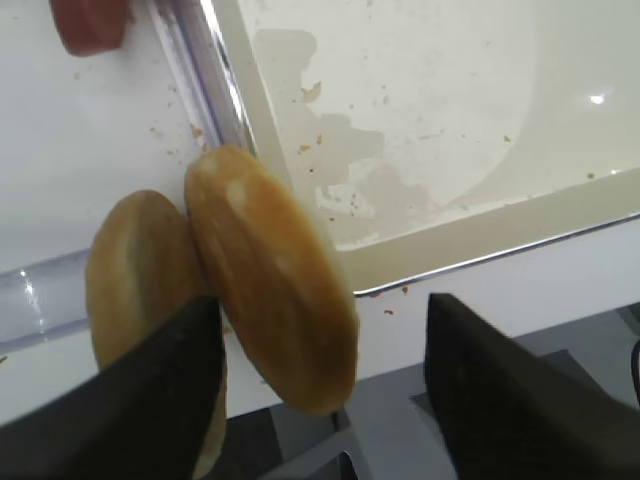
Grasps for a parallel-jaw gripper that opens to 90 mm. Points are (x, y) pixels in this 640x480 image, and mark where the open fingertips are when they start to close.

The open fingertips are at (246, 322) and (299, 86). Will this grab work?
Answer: No

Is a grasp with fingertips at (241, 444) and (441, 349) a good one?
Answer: No

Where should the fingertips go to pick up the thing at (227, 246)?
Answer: [[203, 304], [372, 239]]

